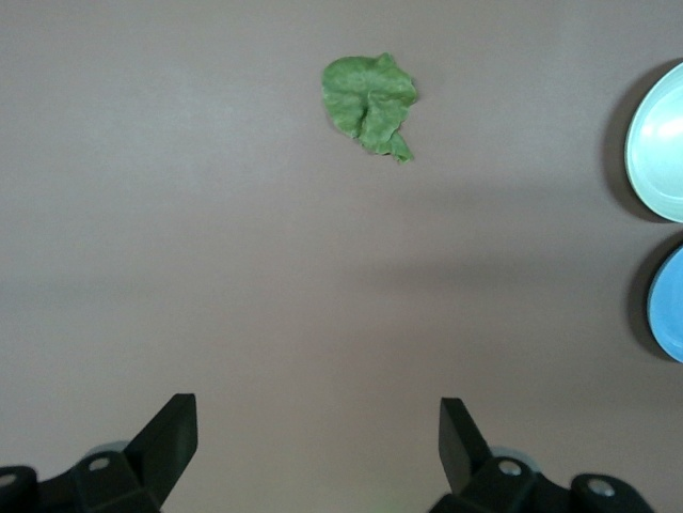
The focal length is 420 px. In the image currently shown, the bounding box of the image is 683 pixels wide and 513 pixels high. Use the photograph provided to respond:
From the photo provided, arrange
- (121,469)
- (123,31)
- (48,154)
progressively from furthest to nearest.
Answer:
(48,154) → (123,31) → (121,469)

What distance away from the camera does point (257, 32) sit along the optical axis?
47.7 centimetres

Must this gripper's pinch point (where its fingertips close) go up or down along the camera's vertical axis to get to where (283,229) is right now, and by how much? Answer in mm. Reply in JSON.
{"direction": "up", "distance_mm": 103}

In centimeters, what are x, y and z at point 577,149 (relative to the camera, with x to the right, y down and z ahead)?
(29.1, -14.0, 51.2)

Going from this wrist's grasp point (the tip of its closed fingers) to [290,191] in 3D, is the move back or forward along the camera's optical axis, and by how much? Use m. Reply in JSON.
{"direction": "forward", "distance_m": 0.356}

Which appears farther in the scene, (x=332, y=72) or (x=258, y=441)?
(x=258, y=441)

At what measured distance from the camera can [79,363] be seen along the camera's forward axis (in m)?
0.571

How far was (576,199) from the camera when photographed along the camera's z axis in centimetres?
52.7

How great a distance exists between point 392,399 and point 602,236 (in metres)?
0.358

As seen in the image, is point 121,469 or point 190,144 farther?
point 190,144

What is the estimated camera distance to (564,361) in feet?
1.904

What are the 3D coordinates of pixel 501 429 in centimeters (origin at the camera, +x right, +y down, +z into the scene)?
(23.0, 24.7, 60.4)

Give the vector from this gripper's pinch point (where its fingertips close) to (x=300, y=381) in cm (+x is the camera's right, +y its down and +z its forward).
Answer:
(-5.2, 10.6, 41.7)

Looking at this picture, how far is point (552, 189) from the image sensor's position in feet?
1.719

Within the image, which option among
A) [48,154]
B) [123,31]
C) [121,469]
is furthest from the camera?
[48,154]

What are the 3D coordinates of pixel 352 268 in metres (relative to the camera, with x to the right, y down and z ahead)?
(0.010, 0.010, 0.545)

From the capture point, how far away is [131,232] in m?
0.528

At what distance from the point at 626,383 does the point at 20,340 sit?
85.3cm

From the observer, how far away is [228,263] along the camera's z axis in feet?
1.772

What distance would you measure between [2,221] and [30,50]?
0.211 meters

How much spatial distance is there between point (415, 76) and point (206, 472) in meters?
0.624

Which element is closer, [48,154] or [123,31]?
[123,31]

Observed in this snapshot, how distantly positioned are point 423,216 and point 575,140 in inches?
8.24

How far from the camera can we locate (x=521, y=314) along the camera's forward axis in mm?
563

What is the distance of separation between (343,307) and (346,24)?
1.136 feet

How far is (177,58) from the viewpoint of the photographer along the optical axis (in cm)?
48.1

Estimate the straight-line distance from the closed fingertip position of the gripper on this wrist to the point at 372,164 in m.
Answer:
0.397
